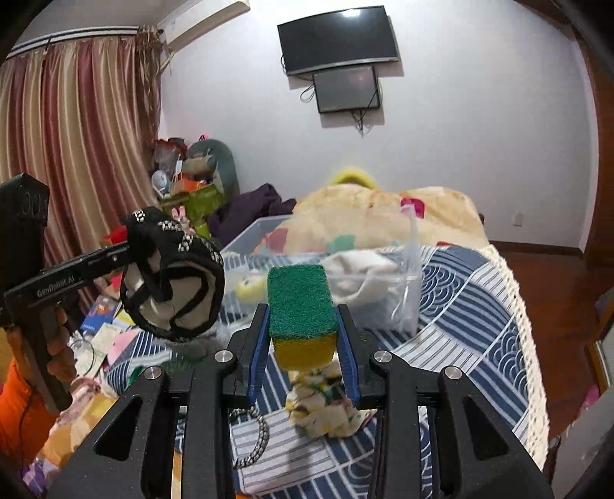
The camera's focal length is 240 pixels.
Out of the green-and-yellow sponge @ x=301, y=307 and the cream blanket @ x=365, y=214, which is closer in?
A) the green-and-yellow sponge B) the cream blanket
A)
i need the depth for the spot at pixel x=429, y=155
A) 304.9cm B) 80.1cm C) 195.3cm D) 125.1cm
D)
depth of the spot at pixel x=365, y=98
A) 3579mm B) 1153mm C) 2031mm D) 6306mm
B)
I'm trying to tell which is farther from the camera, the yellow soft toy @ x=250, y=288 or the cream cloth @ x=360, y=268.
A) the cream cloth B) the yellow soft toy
B)
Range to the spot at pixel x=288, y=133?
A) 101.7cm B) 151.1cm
B)
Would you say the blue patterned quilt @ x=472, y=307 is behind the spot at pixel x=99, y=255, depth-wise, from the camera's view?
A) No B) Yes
B)
